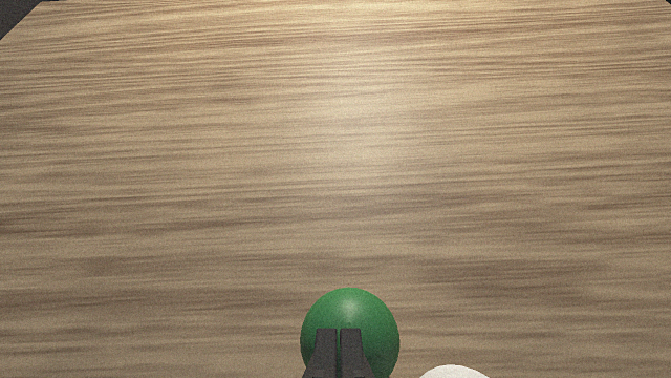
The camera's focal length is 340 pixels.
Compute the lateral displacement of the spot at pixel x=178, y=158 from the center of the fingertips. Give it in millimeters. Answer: Left 116 millimeters.
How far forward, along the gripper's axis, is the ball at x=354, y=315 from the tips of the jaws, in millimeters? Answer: 8 millimeters.
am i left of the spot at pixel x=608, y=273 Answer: Yes.
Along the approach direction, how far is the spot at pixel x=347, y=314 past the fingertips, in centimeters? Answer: 1 centimeter.
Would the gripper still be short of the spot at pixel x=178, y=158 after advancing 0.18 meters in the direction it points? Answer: No.
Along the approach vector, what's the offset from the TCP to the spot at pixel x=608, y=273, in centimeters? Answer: 6 centimeters.
